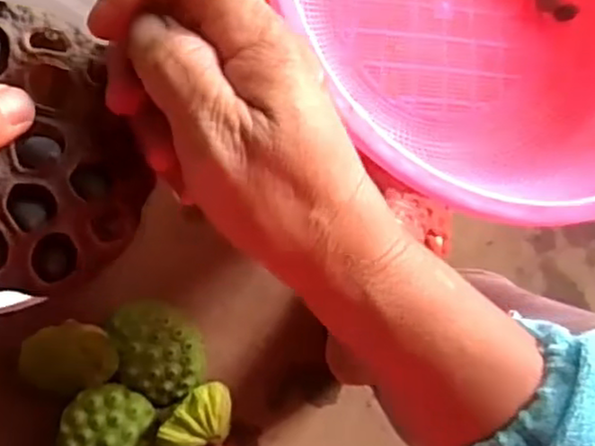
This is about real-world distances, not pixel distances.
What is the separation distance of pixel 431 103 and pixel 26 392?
49.9 cm

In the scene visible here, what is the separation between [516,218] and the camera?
1.368 feet

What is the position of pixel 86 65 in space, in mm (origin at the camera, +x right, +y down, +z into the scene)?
(-82, -61, 256)

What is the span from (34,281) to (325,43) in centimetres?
31.7

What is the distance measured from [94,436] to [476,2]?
20.53 inches

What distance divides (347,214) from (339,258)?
0.015 meters

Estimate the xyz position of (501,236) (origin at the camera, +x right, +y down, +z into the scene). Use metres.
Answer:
(0.228, 0.013, 0.839)

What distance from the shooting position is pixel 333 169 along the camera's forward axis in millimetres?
229

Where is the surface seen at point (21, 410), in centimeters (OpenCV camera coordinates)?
(-29.3, 19.8, 70.5)

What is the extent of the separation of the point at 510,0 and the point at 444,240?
0.289 metres

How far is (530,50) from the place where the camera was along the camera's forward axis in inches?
21.86

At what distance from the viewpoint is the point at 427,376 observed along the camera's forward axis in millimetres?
243

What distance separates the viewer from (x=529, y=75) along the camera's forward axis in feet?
1.816

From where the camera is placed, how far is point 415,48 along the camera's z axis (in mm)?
524

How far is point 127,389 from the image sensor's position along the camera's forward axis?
692 millimetres

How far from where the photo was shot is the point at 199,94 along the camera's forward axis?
0.216 m

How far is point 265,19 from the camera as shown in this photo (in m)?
0.226
